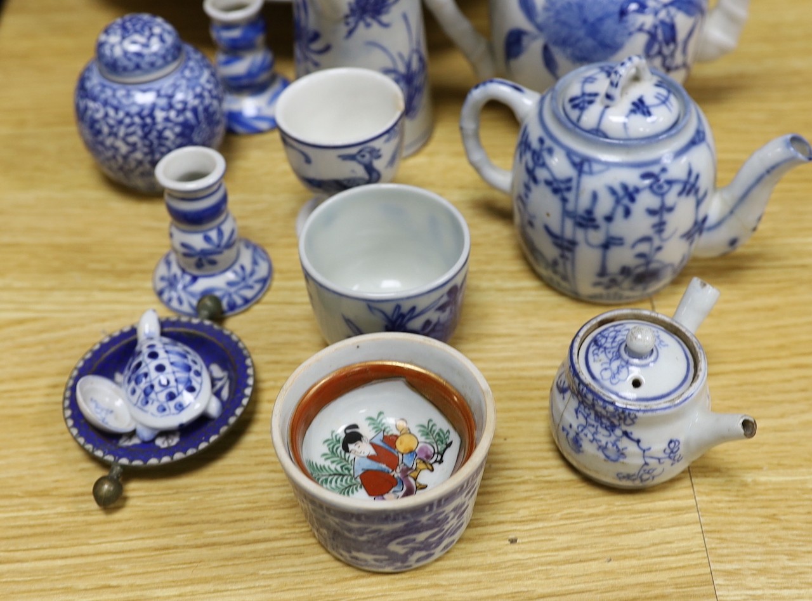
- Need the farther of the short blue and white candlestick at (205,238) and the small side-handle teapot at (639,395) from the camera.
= short blue and white candlestick
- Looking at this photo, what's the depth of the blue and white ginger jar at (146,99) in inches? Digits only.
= 25.9
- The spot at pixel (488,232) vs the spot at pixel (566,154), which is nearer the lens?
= spot at pixel (566,154)
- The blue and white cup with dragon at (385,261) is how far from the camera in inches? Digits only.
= 25.2
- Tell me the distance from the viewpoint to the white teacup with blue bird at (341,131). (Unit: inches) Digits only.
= 27.0
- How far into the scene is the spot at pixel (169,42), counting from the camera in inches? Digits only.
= 25.9
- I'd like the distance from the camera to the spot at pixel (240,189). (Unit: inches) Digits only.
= 27.7
